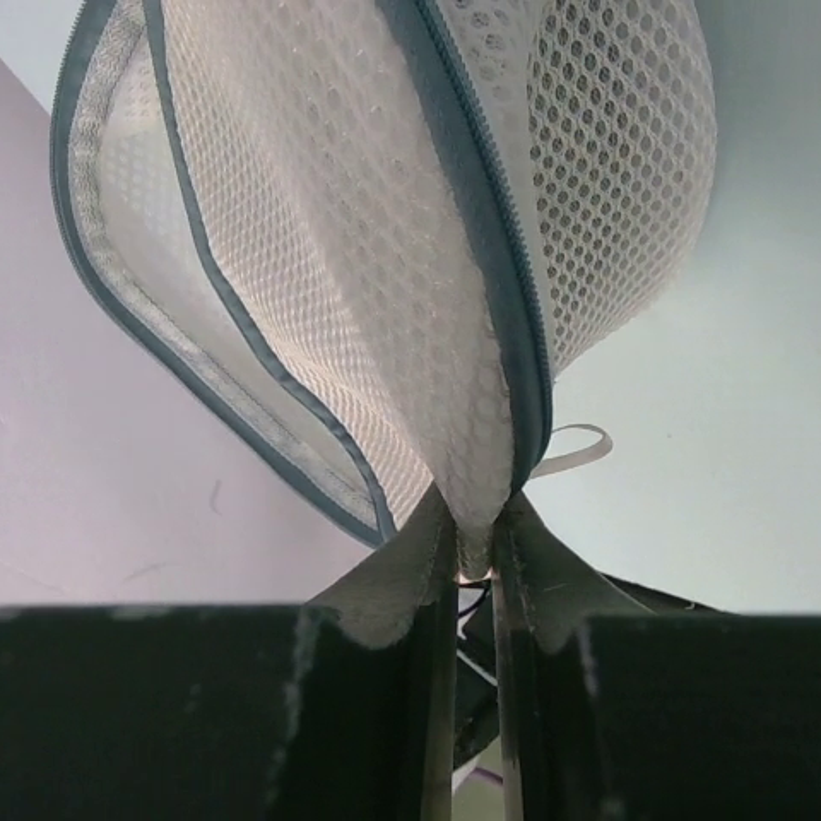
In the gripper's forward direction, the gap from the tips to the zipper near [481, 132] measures 1 cm.
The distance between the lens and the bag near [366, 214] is 10 cm.
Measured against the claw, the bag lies left.
